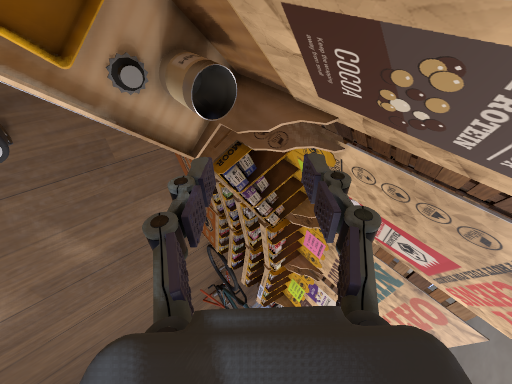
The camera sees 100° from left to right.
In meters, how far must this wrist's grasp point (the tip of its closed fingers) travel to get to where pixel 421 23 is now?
0.148

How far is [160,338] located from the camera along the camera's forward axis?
4.6 cm

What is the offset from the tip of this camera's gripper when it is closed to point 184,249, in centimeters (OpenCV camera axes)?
(-3.6, 3.5, -3.6)

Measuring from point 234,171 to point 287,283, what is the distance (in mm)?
1519

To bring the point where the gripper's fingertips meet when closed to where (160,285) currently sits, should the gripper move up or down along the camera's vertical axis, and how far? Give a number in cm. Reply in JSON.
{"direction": "down", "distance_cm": 4.0}

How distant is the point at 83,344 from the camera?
7.967 feet

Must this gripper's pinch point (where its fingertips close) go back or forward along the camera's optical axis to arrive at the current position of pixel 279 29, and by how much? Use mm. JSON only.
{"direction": "forward", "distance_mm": 104}

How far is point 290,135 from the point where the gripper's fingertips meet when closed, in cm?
43.6

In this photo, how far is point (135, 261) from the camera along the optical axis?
88.94 inches

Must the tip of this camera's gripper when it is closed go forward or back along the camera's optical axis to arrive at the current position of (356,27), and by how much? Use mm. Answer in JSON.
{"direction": "forward", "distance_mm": 36}

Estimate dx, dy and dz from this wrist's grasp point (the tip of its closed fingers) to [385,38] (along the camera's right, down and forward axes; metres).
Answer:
(0.100, -0.113, 0.028)

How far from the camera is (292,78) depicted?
13.63 inches

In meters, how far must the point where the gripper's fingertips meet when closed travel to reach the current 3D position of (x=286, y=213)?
0.896

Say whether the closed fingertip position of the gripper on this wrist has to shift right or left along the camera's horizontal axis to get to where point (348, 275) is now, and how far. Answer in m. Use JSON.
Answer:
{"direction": "right", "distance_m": 0.029}

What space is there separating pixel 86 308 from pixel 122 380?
9.669 ft

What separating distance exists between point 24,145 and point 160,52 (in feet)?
4.551

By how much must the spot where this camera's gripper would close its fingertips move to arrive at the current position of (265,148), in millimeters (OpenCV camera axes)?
(23, -106, 416)

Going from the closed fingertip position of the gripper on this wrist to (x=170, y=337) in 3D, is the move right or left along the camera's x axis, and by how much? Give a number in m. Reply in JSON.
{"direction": "left", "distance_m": 0.020}

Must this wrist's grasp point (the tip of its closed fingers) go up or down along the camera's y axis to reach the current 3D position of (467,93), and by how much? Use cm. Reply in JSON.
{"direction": "up", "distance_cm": 7.0}

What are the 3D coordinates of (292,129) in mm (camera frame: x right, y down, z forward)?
(94, -160, 551)
